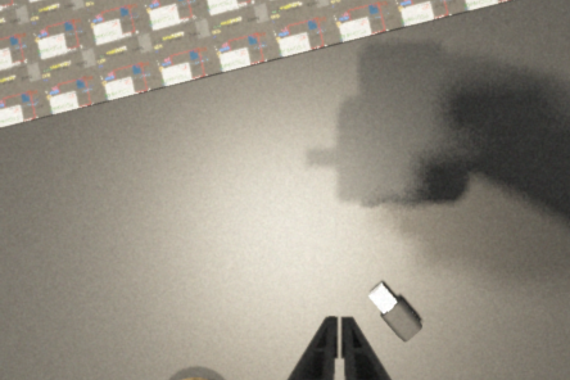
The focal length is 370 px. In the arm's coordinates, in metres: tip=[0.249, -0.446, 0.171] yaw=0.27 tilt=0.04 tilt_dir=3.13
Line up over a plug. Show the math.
Plug: at (396, 313)
Spot straight below the gripper: (347, 247)
Gap right in the picture ≈ 0.033 m
Gap up in the picture ≈ -0.041 m
Picture right, in the arm's axes = (cos(yaw), sin(yaw)) = (cos(0.27), sin(0.27)) = (0.964, 0.267)
Picture up, in the arm's axes = (-sin(yaw), cos(yaw)) = (-0.267, 0.964)
Move = gap right × picture right + gap up × picture up = 0.033 × (0.964, 0.267) + (-0.041) × (-0.267, 0.964) = (0.043, -0.031) m
Goal = tip + move = (0.249, -0.446) + (0.043, -0.031) = (0.292, -0.477) m
Length of the move = √(0.043² + (-0.031)²) = 0.053 m
Already lined up (within 0.02 m)? 0.053 ≥ 0.02, so no
